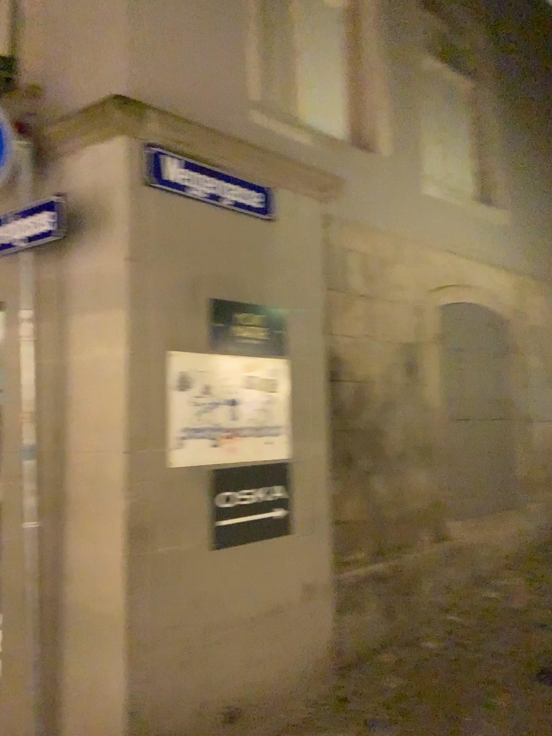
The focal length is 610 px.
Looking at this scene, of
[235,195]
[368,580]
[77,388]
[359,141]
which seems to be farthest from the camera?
[359,141]

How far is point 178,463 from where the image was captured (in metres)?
2.95

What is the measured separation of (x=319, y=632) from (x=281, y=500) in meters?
0.81

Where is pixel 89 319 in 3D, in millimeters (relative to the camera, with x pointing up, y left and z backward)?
(206, 935, -3094)

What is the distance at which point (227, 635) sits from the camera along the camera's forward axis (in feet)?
9.96

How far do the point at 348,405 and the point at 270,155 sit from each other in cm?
159

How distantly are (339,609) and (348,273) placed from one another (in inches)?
82.2

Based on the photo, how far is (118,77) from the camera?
3340 mm

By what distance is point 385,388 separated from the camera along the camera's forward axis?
4.20m

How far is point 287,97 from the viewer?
13.4 feet

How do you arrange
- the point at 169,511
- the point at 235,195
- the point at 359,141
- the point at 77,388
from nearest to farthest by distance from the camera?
the point at 169,511 → the point at 77,388 → the point at 235,195 → the point at 359,141

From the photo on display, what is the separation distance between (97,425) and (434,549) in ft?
8.75

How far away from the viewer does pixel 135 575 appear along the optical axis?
278cm

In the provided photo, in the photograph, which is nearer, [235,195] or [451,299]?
[235,195]

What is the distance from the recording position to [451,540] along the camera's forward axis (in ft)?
14.9

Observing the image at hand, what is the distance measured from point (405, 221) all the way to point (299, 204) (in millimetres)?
1212

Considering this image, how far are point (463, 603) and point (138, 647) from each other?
2545 millimetres

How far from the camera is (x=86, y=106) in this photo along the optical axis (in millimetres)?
3334

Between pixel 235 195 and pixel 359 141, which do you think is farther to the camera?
pixel 359 141

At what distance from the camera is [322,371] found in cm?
368

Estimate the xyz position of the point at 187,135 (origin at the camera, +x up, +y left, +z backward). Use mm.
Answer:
(1137, 444, -3107)

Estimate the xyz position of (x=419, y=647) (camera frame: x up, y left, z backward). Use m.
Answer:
(-1.78, -0.90, -3.82)

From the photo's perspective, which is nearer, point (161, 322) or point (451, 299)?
point (161, 322)
